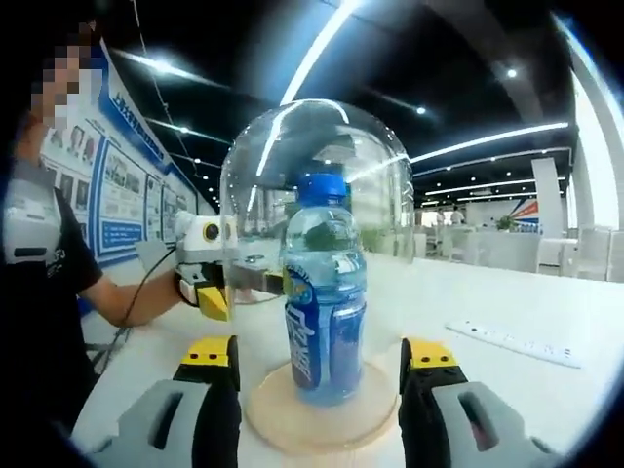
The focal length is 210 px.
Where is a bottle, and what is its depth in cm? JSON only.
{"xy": [324, 255], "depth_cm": 14.2}
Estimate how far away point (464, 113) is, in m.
2.20
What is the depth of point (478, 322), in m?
0.29
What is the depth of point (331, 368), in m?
0.14
